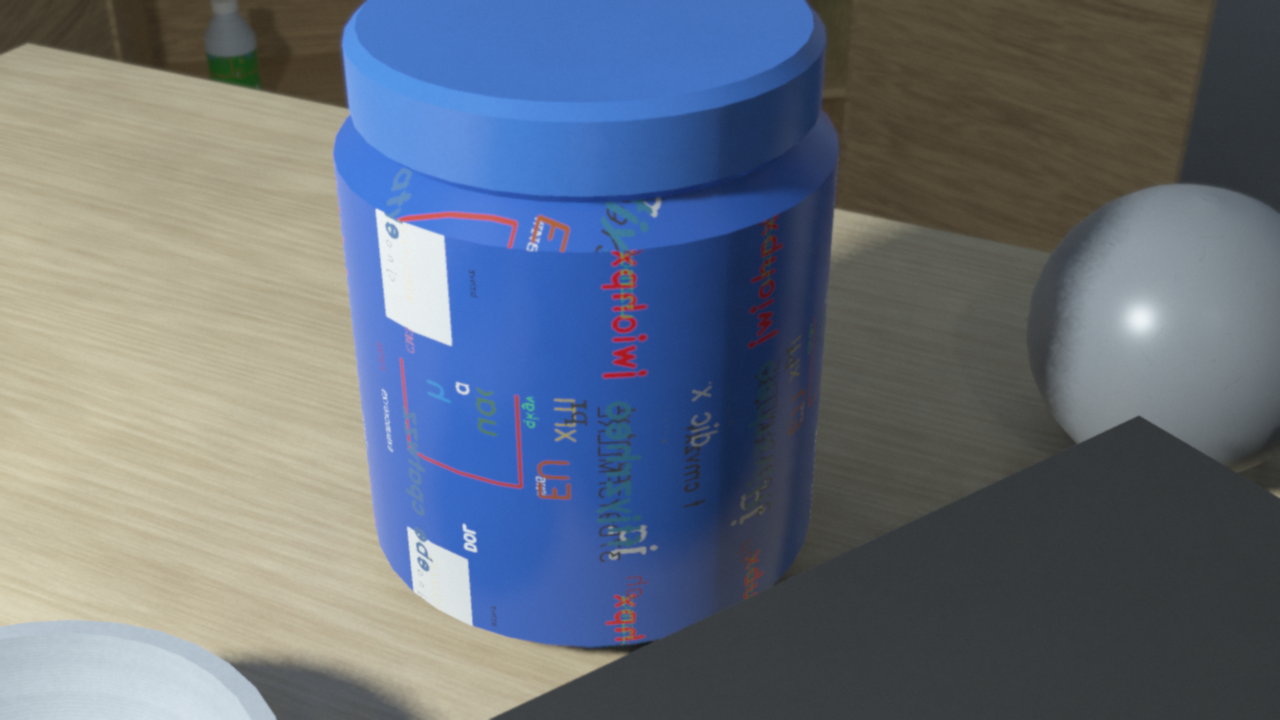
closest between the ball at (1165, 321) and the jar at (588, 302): The jar.
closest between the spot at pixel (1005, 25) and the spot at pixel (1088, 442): The spot at pixel (1088, 442).
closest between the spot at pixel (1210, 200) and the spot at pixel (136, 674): The spot at pixel (136, 674).
